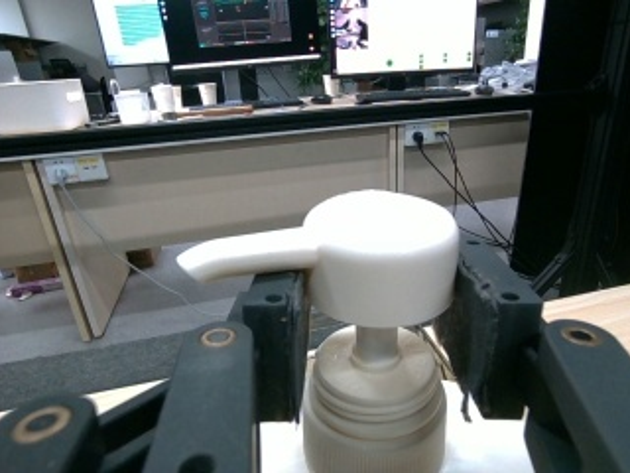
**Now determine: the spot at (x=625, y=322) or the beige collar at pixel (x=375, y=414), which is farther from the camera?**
the spot at (x=625, y=322)

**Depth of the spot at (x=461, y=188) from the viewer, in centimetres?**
160.8 cm

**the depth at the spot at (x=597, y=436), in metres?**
0.050 m

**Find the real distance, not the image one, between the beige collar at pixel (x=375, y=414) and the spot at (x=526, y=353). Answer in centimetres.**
3.4 cm

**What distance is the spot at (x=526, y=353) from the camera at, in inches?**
2.9 in

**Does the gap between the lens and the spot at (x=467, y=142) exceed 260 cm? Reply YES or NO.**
NO

